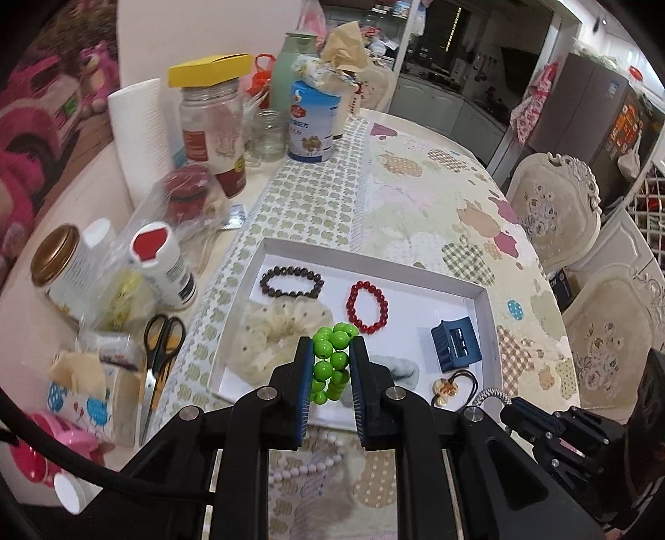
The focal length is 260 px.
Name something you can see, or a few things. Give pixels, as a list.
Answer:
- green bead bracelet (330, 362)

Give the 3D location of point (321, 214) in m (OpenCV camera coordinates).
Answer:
(-0.018, -0.110, 0.421)

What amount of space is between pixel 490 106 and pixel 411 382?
3460 mm

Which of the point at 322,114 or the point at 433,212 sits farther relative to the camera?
the point at 433,212

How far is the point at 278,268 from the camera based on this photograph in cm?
33.2

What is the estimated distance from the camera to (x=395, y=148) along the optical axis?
632mm

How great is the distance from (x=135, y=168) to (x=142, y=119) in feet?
0.250

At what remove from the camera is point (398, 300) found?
0.341 metres

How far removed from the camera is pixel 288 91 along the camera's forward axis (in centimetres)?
46.1

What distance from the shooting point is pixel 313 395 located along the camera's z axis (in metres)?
0.126

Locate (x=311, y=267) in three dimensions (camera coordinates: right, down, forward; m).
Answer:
(-0.029, -0.016, 0.350)

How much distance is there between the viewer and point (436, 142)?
2.442ft

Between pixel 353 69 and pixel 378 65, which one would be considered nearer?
pixel 353 69

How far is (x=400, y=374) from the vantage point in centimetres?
24.2

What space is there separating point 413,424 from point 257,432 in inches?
1.75

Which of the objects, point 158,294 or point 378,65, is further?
point 378,65

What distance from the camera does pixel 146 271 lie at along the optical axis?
0.695 feet

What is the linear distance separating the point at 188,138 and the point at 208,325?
28.3 cm
